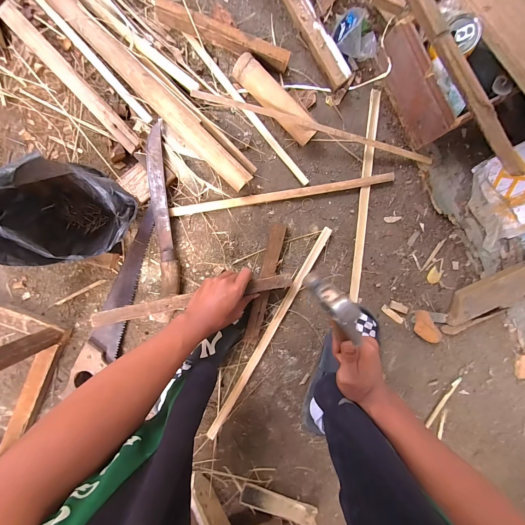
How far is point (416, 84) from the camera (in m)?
0.463
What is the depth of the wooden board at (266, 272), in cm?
51.4
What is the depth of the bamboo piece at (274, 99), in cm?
48.1
